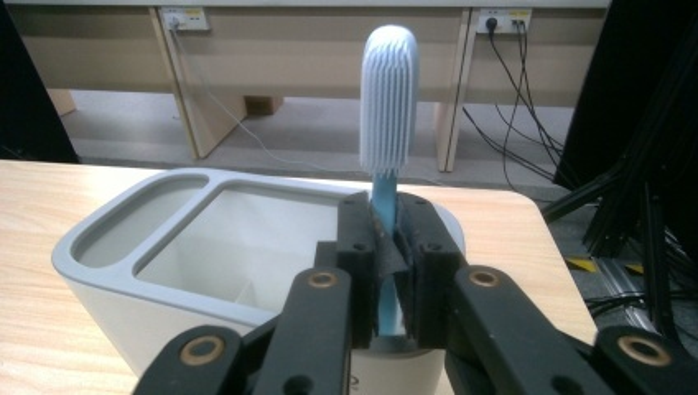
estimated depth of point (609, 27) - 94.0 cm
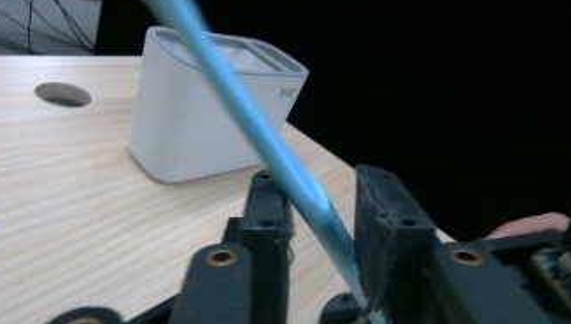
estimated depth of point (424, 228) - 7.3 cm
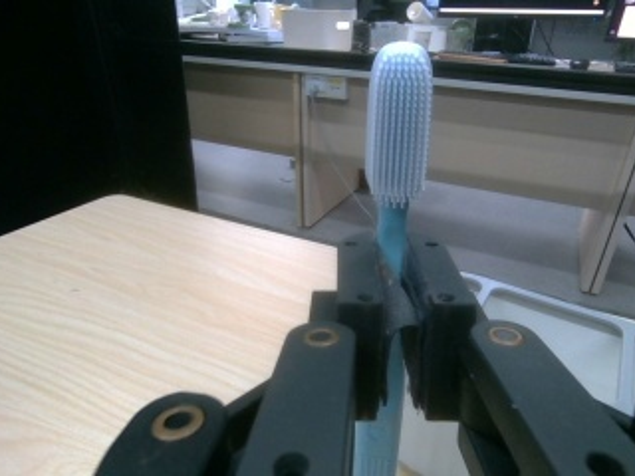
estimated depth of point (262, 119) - 185.0 cm
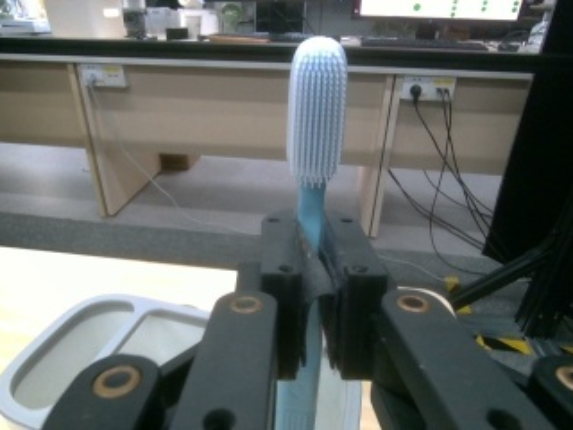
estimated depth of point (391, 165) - 156.2 cm
